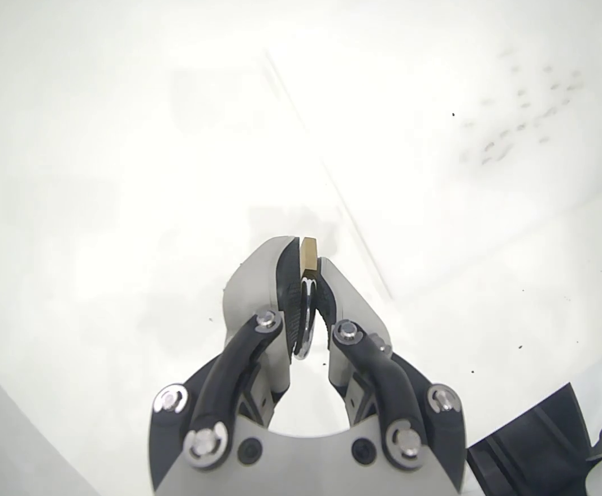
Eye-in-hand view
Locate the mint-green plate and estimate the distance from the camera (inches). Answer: I'd need a view that shows the mint-green plate, and this one doesn't.
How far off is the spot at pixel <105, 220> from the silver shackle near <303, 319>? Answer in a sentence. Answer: The distance separating the silver shackle near <303, 319> and the spot at pixel <105, 220> is roughly 6.5 inches.
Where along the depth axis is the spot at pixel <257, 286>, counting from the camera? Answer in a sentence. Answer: The camera depth at the spot at pixel <257, 286> is 3.7 inches.
